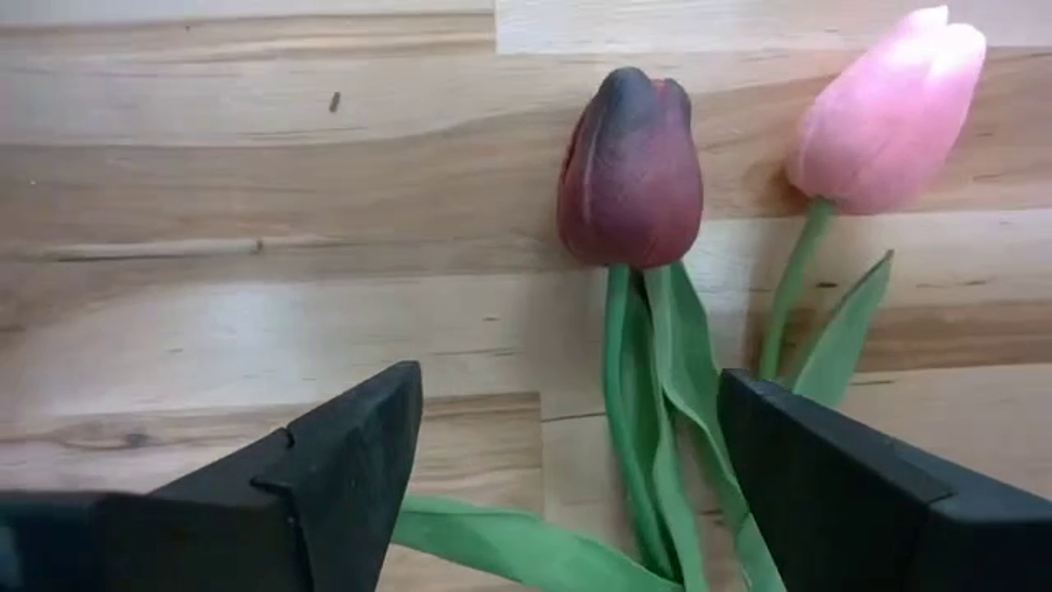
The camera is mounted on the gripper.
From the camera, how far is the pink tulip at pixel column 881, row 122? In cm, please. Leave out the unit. 11.7
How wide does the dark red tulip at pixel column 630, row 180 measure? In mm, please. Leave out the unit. 30
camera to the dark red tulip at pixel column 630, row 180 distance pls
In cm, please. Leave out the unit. 11.4
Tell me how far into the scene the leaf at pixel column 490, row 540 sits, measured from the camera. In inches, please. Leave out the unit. 5.7
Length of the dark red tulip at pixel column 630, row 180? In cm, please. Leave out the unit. 4.3
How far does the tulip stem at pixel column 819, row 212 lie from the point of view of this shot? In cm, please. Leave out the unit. 13.8
